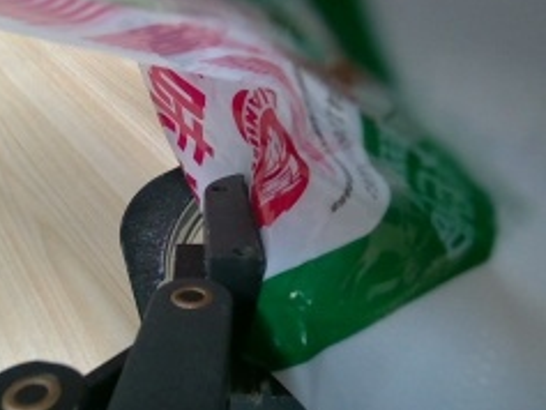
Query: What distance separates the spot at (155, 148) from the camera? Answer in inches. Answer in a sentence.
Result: The range from the camera to the spot at (155, 148) is 10.0 inches.
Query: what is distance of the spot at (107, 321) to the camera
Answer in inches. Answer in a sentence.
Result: The spot at (107, 321) is at a depth of 8.2 inches.
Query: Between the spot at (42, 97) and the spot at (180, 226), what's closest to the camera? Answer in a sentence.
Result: Of the spot at (42, 97) and the spot at (180, 226), nearest the camera position is the spot at (180, 226).
